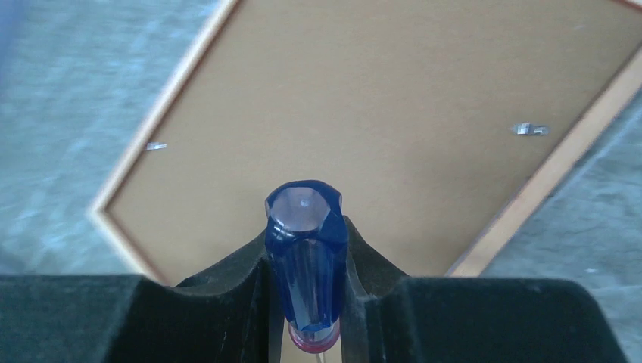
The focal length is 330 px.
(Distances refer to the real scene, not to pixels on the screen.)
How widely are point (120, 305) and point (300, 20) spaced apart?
31.6cm

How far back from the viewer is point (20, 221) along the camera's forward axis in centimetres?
43.0

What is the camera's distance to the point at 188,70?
336 mm

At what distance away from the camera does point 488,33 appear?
24.9 centimetres

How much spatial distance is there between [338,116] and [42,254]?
0.42 meters

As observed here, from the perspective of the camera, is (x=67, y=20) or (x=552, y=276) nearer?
(x=552, y=276)

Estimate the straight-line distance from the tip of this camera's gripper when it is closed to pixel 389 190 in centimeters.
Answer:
12.7

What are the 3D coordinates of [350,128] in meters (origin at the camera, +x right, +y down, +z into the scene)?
(0.020, -0.044, 0.278)

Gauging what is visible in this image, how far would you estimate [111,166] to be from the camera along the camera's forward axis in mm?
382

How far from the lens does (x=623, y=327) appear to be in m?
0.22

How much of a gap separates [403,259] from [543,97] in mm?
155

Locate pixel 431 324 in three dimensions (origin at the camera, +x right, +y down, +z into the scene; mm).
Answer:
(10, 14, 31)

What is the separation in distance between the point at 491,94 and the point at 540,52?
0.04m

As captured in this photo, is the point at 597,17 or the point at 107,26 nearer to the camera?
the point at 597,17

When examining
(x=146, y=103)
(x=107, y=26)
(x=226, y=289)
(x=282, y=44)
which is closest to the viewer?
(x=226, y=289)

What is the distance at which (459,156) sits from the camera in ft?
0.81

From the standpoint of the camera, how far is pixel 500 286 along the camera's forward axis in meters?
0.03

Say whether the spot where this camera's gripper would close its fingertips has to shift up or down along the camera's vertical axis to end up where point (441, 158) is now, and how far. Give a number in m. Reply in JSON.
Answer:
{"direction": "up", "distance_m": 0.035}

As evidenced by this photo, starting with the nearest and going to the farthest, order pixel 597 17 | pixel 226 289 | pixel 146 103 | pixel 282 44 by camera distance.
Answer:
pixel 226 289, pixel 597 17, pixel 282 44, pixel 146 103

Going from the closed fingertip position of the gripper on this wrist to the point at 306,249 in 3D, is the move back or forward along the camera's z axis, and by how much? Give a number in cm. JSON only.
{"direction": "back", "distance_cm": 5.5}

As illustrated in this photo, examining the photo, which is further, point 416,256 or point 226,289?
point 416,256

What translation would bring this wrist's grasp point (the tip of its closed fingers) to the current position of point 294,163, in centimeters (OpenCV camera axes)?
(-2.3, -3.3, 14.3)

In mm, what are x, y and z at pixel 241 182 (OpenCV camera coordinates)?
(-80, 2, 309)

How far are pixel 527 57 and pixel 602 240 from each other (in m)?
0.14

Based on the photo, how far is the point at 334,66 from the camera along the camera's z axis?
289 mm

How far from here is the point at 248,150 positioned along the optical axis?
0.31 meters

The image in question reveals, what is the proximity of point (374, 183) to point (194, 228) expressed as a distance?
0.18m
